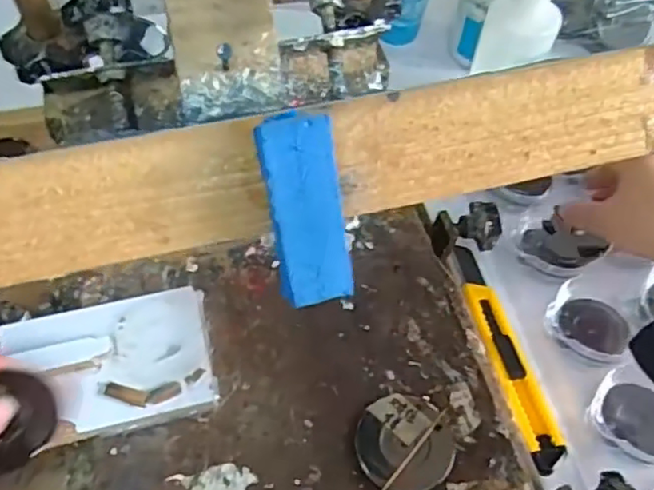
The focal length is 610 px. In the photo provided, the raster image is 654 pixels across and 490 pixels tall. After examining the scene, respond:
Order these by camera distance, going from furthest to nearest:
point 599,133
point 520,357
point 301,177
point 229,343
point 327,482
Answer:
point 520,357 > point 229,343 > point 327,482 > point 599,133 > point 301,177

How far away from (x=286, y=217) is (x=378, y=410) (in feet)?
0.858

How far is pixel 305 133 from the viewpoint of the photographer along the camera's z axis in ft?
0.386

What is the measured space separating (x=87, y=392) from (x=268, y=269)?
136 millimetres

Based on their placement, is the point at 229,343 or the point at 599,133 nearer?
the point at 599,133

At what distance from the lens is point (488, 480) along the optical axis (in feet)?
1.118

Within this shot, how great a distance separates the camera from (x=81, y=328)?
35.9 cm

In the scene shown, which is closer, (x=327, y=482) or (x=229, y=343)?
(x=327, y=482)

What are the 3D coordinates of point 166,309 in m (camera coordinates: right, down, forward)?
(-0.100, 0.040, 0.376)

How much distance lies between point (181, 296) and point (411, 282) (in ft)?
0.494

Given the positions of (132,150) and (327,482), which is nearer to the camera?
(132,150)

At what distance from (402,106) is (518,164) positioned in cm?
3.1

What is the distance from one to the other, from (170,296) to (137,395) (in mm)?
67

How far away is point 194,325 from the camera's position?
0.372 meters

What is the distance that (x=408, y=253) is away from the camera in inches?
16.53

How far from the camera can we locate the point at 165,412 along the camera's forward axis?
342 mm

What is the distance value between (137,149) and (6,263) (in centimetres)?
3.5

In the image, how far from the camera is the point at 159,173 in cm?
12.4

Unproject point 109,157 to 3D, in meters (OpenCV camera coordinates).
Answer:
(-0.043, -0.017, 0.121)

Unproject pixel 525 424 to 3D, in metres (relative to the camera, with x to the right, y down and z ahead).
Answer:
(0.137, 0.125, 0.419)

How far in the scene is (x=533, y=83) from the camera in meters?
0.137

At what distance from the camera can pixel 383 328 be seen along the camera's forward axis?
38.8cm

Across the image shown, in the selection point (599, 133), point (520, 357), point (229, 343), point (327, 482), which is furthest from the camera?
point (520, 357)
